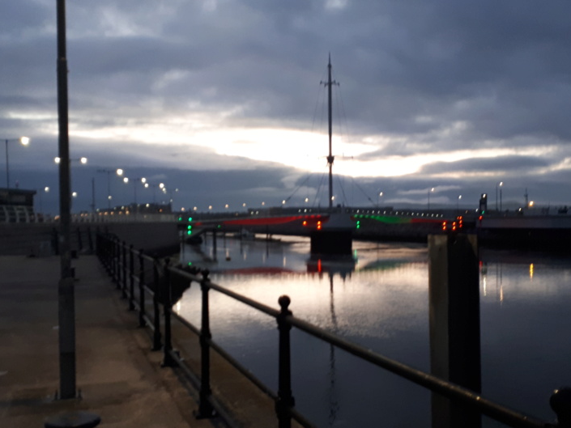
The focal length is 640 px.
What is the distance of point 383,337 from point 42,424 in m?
19.9

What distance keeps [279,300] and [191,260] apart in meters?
74.2

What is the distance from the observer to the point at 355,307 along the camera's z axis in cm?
3284

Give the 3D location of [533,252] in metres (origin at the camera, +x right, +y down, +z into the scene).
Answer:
(30.75, 4.84, 77.68)

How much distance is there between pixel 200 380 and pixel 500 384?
44.0 feet

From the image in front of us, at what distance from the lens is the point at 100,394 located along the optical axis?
639 cm

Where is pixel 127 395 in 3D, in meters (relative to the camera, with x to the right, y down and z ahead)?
(-1.55, 1.79, 6.35)

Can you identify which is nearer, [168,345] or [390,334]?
[168,345]

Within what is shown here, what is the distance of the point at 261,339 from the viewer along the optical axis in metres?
23.1

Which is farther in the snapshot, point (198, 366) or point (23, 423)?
point (198, 366)

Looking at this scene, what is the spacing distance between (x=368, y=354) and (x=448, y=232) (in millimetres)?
712

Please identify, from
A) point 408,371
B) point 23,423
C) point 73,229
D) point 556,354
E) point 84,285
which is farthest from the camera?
point 73,229

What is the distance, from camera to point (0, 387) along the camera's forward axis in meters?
6.79

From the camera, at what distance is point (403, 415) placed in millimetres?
14199

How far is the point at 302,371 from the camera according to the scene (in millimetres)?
18450

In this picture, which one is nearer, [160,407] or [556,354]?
[160,407]

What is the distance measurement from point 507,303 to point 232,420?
105 ft

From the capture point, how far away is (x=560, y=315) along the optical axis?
3004cm

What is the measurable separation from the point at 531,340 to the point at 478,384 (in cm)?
2323

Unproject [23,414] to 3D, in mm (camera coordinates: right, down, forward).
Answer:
(-2341, 1800, 5812)

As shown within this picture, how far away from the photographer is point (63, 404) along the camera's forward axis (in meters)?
6.10

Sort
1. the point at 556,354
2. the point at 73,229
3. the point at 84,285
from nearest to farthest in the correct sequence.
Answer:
the point at 84,285, the point at 556,354, the point at 73,229

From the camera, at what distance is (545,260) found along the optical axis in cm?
6371
